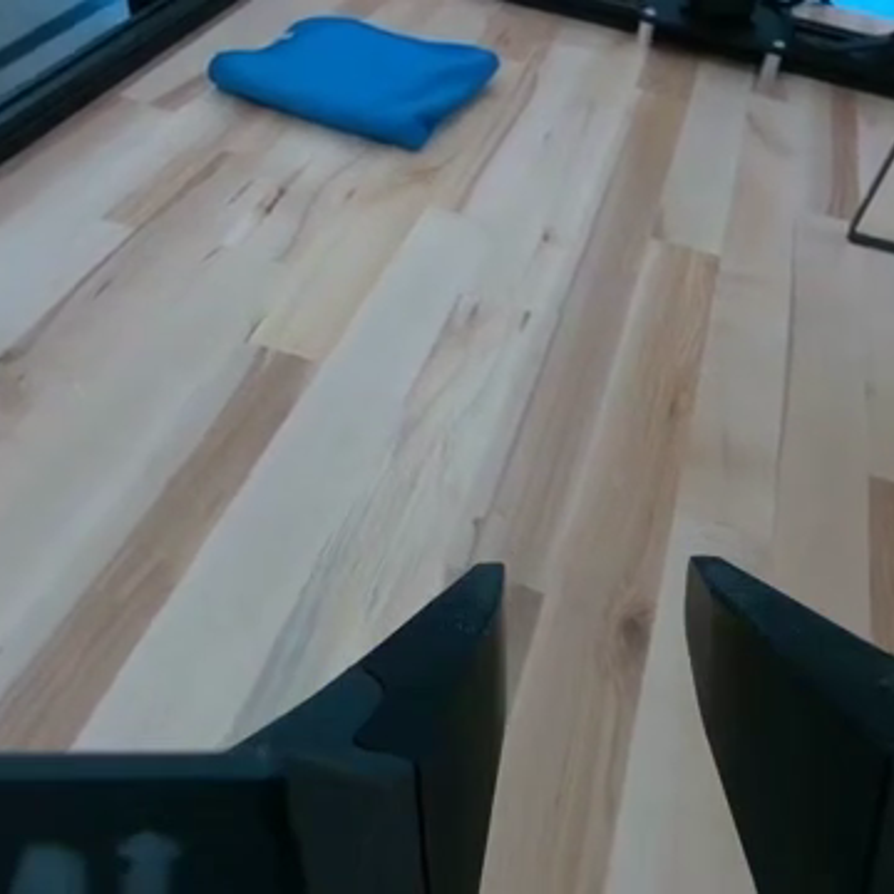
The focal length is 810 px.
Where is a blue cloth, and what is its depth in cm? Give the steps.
Pixel: (376, 83)
Edges: (238, 52), (466, 103)
Span in pixels = sqrt((466 - 238)^2 + (103 - 52)^2) = 234 px
True span ≈ 15.4 cm
Distance = focal length * true span / span in pixels = 810 * 15.4 / 234 = 53.3 cm
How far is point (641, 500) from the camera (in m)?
0.357
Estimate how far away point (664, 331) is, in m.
0.434
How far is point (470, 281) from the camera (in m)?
0.438
